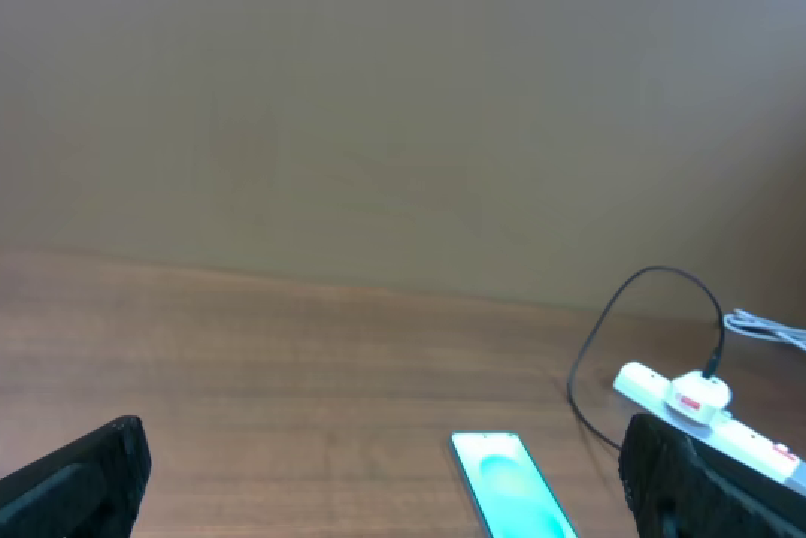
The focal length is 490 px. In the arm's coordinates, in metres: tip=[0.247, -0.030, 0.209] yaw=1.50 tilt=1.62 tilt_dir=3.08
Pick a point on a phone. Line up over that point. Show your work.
Phone: at (517, 505)
Spot straight below the gripper: below the picture
Offset right in the picture ≈ 0.154 m
Offset up in the picture ≈ 0.200 m
Picture right, in the arm's axes = (cos(yaw), sin(yaw)) = (cos(1.50), sin(1.50)) = (0.071, 0.997)
Picture up, in the arm's axes = (-sin(yaw), cos(yaw)) = (-0.997, 0.071)
Move = offset right × picture right + offset up × picture up = 0.154 × (0.071, 0.997) + 0.200 × (-0.997, 0.071) = (-0.188, 0.168) m
Target = tip + move = (0.247, -0.030) + (-0.188, 0.168) = (0.059, 0.138) m
Distance to move = √((-0.188)² + 0.168²) = 0.252 m
Lined up before moving (within 0.02 m)? 0.252 ≥ 0.02, so no
